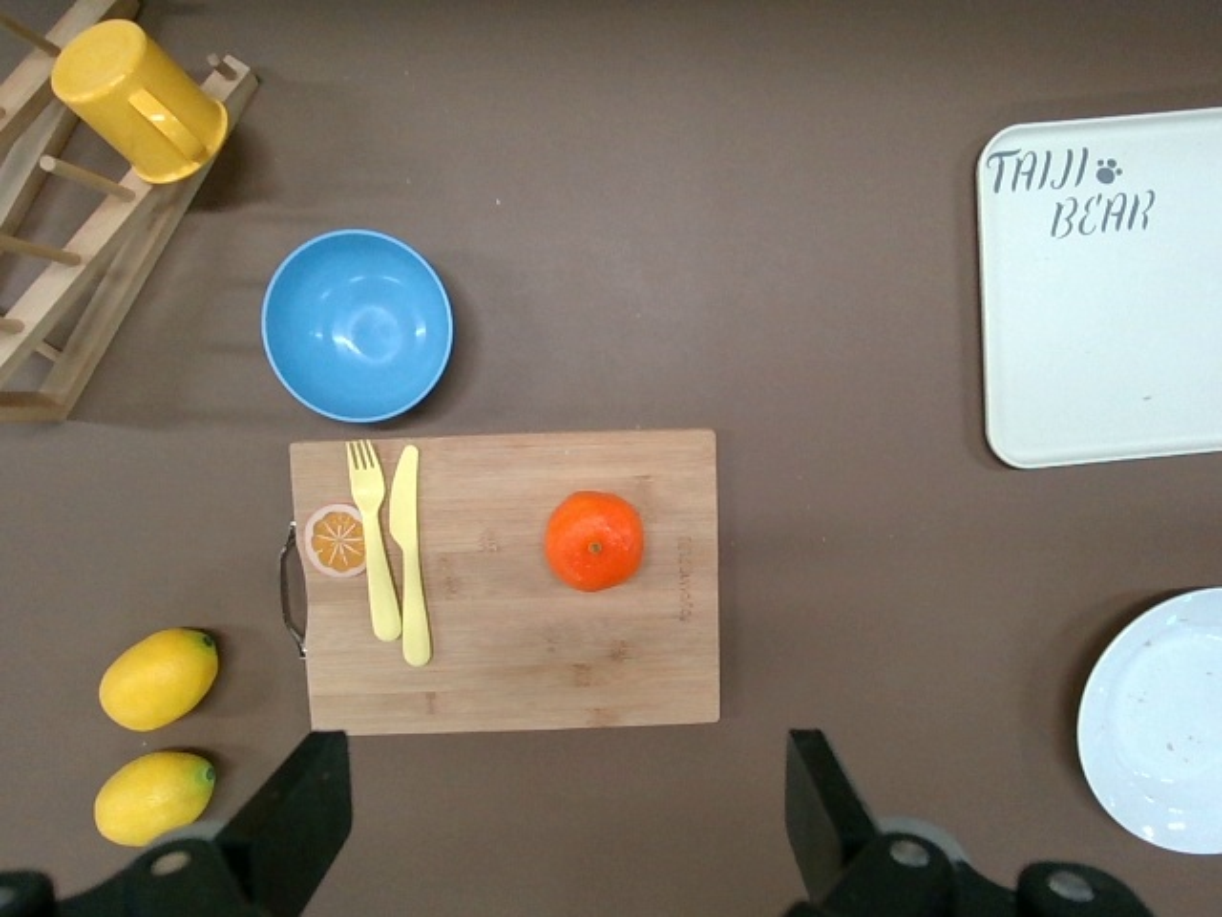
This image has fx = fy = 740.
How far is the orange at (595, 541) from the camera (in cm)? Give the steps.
Physical size ≈ 7.1 cm
Edge pixels: (545, 541), (644, 541)
Size in the image = 644 − 545 = 99 px
Depth = focal length × physical size / size in the image = 740 × 7.1 / 99 = 53.1 cm
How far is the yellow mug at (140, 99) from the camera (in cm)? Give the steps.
Physical size ≈ 6.6 cm
Edge pixels: (103, 138), (175, 64)
Size in the image = √((175 − 103)² + (138 − 64)²) = 103 px
Depth = focal length × physical size / size in the image = 740 × 6.6 / 103 = 47.4 cm
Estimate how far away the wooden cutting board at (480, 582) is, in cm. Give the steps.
Physical size ≈ 32.2 cm
Edge pixels: (307, 588), (717, 576)
Size in the image = √((717 − 307)² + (588 − 576)²) = 410 px
Depth = focal length × physical size / size in the image = 740 × 32.2 / 410 = 58.1 cm
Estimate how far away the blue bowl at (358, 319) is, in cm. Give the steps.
Physical size ≈ 13.5 cm
Edge pixels: (357, 230), (357, 421)
Size in the image = 421 − 230 = 191 px
Depth = focal length × physical size / size in the image = 740 × 13.5 / 191 = 52.3 cm
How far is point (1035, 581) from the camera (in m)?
0.606
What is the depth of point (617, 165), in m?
0.566
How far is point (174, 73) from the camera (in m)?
0.464
